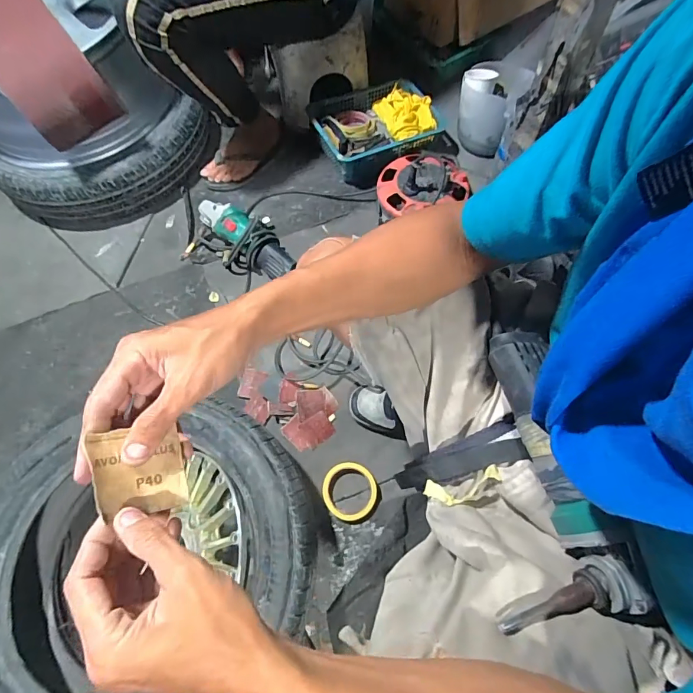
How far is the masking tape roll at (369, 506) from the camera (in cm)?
73.8
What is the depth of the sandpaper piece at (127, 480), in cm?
28.9
